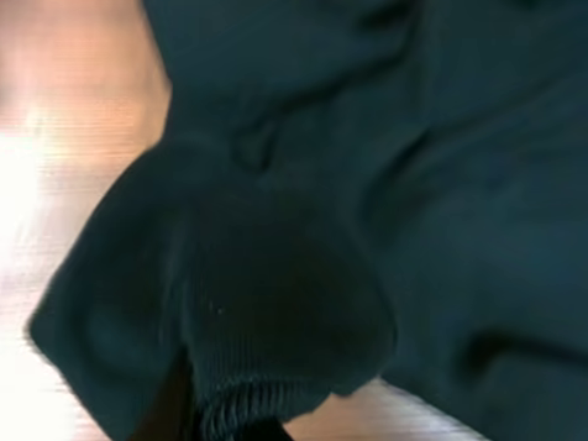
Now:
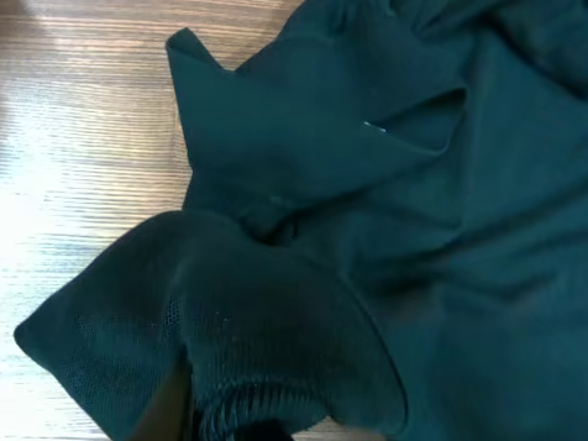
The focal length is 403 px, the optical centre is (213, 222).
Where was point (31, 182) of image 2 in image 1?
[24, 109]
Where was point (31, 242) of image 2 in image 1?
[29, 164]
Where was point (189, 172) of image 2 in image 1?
[168, 89]
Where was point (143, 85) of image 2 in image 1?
[117, 12]
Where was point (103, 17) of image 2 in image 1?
out of view
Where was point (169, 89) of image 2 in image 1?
[141, 13]
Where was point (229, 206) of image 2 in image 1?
[206, 116]
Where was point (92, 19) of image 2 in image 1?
out of view
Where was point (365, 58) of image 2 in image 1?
out of view
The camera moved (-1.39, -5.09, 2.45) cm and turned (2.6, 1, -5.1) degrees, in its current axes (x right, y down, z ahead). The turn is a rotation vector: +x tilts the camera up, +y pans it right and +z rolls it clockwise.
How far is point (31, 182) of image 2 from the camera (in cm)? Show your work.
In image 1: (24, 109)
Lens distortion: small
Corrected for the turn = (24, 109) rotated by (-2.6, -1, 5.1) degrees = (28, 111)
Disparity in y = 111 - 182 = -71 px
Pixels from centre = 111 - 222 = -111 px
Depth = (focal length · move down - pixels from centre · move ahead) / disparity = (403 · (-5.09) - (-111) · 2.45) / (-71) = (-2051.27 - (-271.95)) / (-71) = -1779.32 / (-71) = 25.1 cm
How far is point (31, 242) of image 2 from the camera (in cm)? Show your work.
In image 1: (29, 164)
Lens distortion: small
Corrected for the turn = (29, 164) rotated by (-2.6, -1, 5.1) degrees = (27, 166)
Disparity in y = 166 - 242 = -76 px
Pixels from centre = 166 - 222 = -56 px
Depth = (focal length · move down - pixels from centre · move ahead) / disparity = (403 · (-5.09) - (-56) · 2.45) / (-76) = (-2051.27 - (-137.2)) / (-76) = -1914.07 / (-76) = 25.2 cm
